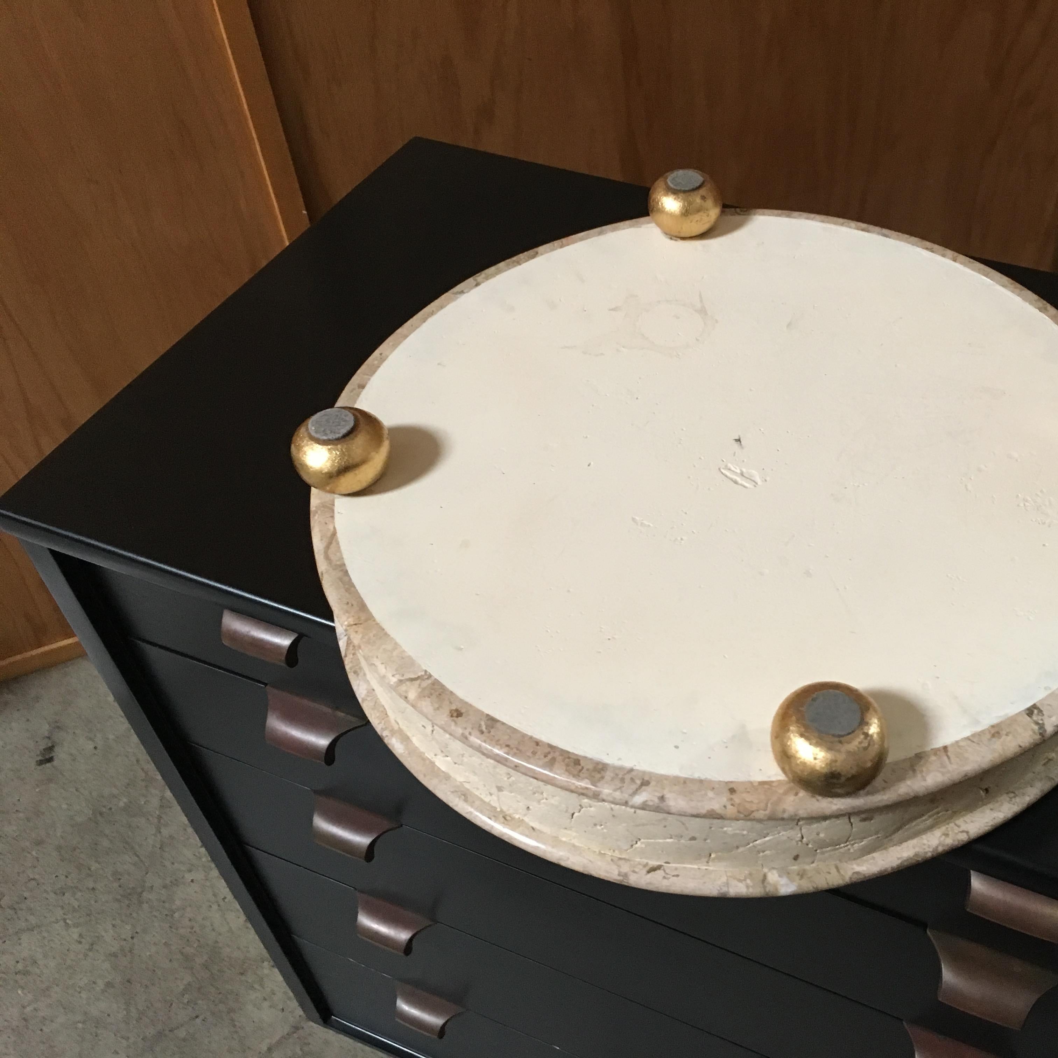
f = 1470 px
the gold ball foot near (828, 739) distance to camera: 28.8 inches
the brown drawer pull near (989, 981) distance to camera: 36.5 inches
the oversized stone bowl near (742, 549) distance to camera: 33.6 inches
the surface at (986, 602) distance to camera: 32.6 inches
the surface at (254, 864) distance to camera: 50.4 inches
